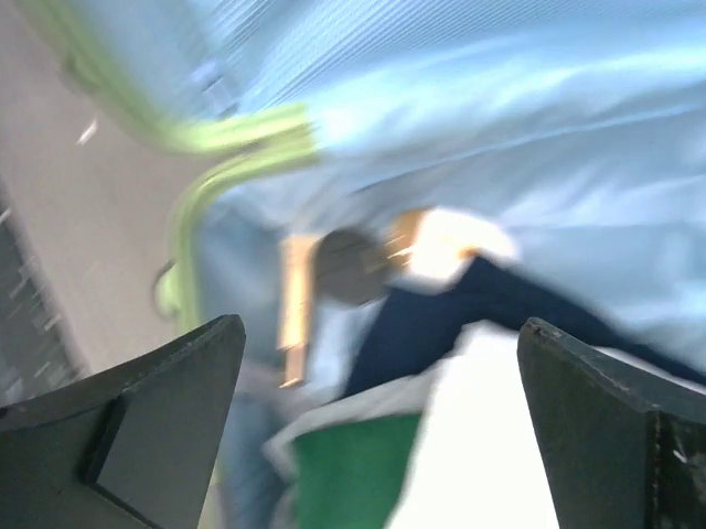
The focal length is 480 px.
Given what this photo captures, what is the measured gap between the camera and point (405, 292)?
0.358 m

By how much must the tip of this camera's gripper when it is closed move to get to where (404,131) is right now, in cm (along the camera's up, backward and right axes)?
(10.0, -13.9, 2.4)

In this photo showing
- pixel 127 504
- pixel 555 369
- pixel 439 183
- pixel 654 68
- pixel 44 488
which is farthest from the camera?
pixel 439 183

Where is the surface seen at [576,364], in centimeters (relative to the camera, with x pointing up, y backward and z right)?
(-2.2, -10.1, 4.9)

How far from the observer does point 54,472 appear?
6.9 centimetres

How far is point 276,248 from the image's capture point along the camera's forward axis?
0.391m

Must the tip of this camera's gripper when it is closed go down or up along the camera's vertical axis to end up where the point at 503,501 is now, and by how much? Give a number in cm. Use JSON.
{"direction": "down", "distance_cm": 10.8}

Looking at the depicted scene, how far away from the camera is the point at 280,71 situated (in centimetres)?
29.1

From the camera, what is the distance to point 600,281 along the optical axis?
36.0 centimetres

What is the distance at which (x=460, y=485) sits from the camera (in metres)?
0.251

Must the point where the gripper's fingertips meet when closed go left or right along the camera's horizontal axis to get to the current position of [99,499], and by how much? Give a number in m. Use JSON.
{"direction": "left", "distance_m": 0.048}

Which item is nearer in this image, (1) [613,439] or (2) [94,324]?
(1) [613,439]

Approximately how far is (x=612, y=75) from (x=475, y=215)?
14.0 cm

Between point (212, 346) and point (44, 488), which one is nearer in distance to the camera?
point (44, 488)

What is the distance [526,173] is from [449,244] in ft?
0.274

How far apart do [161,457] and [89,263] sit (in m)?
0.397

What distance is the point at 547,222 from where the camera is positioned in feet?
1.217

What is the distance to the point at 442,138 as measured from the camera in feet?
0.962

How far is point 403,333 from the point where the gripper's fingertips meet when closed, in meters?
0.201

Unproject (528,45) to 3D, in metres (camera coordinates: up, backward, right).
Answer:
(0.124, -0.264, 0.100)

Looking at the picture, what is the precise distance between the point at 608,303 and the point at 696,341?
7.0 centimetres

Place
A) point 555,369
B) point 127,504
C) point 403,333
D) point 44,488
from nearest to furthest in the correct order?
point 44,488, point 127,504, point 555,369, point 403,333

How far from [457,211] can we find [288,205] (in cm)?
13.2

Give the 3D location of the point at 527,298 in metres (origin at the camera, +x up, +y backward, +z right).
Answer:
(-0.024, -0.336, 0.127)

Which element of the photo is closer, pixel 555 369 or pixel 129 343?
pixel 555 369

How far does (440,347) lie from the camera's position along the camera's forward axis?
0.326 meters

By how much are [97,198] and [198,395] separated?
396 millimetres
